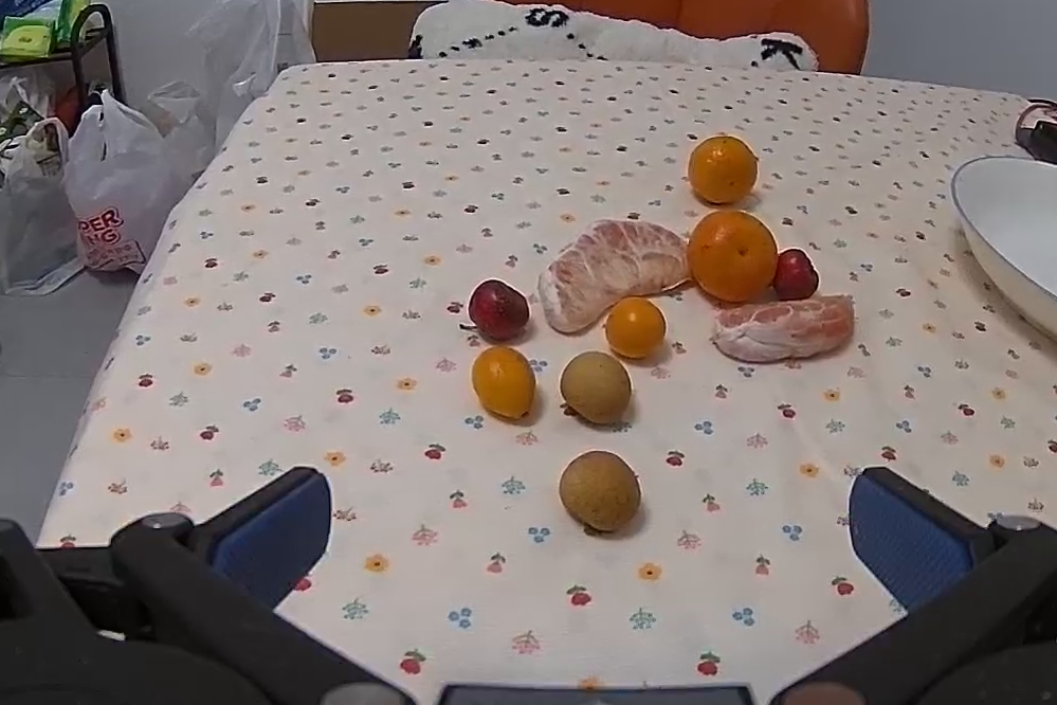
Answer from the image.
Of the right or left border of the picture, which does the small red fruit at pixel [795, 273] sit away from?
Answer:
Left
Suppose the small red fruit at pixel [795, 273] and the round brownish-tan fruit at pixel [600, 490] were aligned directly in front of the lens, one behind the other. Which would hide the other, the round brownish-tan fruit at pixel [600, 490] or the small red fruit at pixel [795, 273]?
Answer:
The round brownish-tan fruit
To check whether a tray fits between them, you run a ruler from the big round orange at pixel [733, 255] toward the dark red plum-like fruit at pixel [498, 309]. Which way in the picture does it point, right or left?
Answer:
Left
If things can only be pushed rightward in the camera's view, which of the small red fruit at pixel [795, 273] or the dark red plum-like fruit at pixel [498, 309] should be pushed to widen the gap between them?
Answer:
The small red fruit
